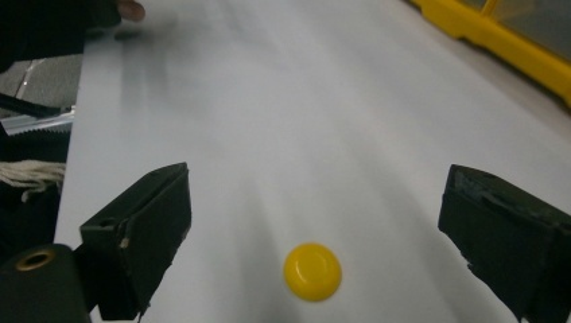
[INFO] the yellow disc located at (311, 271) width estimate (millimeters): 29
[INFO] range to the yellow disc located at (311, 271) (millimeters): 147
